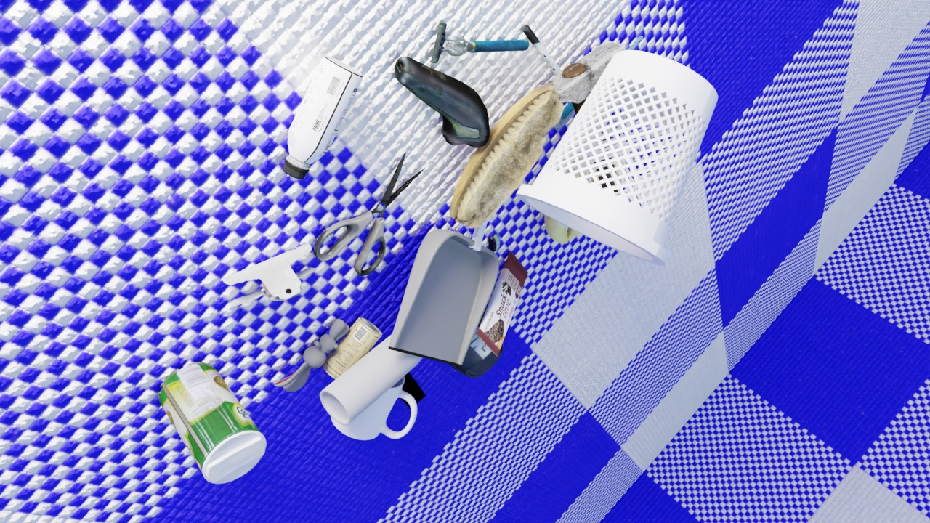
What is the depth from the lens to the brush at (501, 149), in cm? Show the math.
Edge pixels: (554, 88), (458, 222)
True span across the line of sight ≈ 19.5 cm
Span in pixels = √((554 - 458)² + (222 - 88)²) = 165 px
Focal length ≈ 670 px
Distance from the camera = focal length · true span / span in pixels = 670 · 19.5 / 165 = 79.2 cm
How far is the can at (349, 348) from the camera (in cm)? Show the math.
Edge pixels: (373, 323), (331, 377)
True span across the line of sight ≈ 8.8 cm
Span in pixels = √((373 - 331)² + (377 - 323)²) = 68 px
Distance from the camera = focal length · true span / span in pixels = 670 · 8.8 / 68 = 86.7 cm
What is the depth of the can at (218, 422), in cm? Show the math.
Edge pixels: (180, 368), (244, 475)
True span across the line of sight ≈ 13.1 cm
Span in pixels = √((244 - 180)² + (475 - 368)²) = 125 px
Distance from the camera = focal length · true span / span in pixels = 670 · 13.1 / 125 = 70.2 cm
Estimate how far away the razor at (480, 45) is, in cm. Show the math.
Edge pixels: (436, 28), (529, 47)
True span across the line of sight ≈ 10.4 cm
Span in pixels = √((529 - 436)² + (47 - 28)²) = 95 px
Distance from the camera = focal length · true span / span in pixels = 670 · 10.4 / 95 = 73.3 cm
